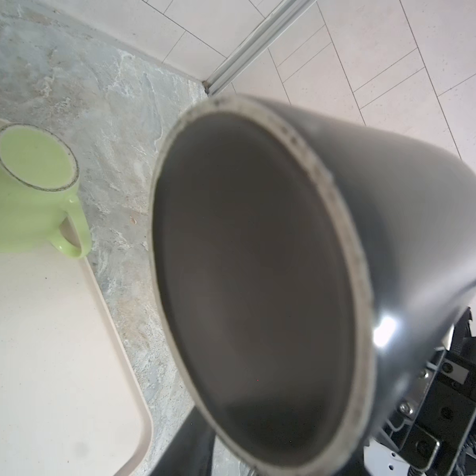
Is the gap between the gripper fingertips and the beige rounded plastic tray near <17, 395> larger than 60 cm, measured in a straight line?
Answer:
no
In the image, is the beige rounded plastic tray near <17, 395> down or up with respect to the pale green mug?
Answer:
down
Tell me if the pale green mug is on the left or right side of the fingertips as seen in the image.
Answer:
left
